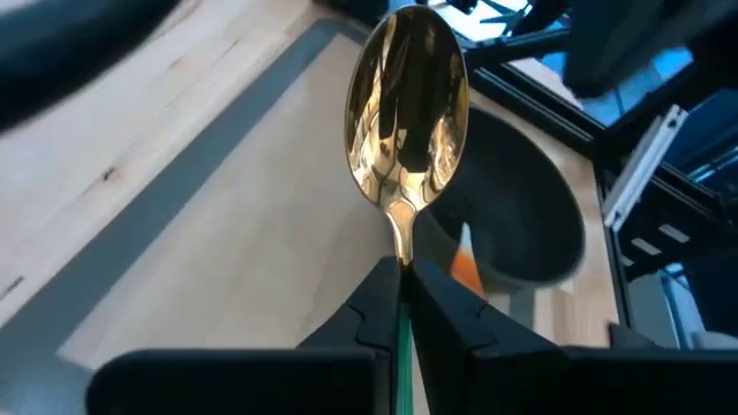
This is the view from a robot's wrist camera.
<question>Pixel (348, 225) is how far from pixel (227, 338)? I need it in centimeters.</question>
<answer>roughly 11.4 cm</answer>
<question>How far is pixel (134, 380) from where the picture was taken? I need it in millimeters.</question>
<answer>Roughly 36 mm.</answer>
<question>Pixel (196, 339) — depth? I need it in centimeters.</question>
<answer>Maybe 20.1 cm.</answer>
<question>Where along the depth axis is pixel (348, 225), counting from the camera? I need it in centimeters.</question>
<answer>Pixel (348, 225) sits about 28.1 cm away.</answer>
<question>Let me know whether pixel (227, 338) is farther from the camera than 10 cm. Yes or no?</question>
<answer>yes</answer>
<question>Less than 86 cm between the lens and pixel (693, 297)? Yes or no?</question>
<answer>no</answer>
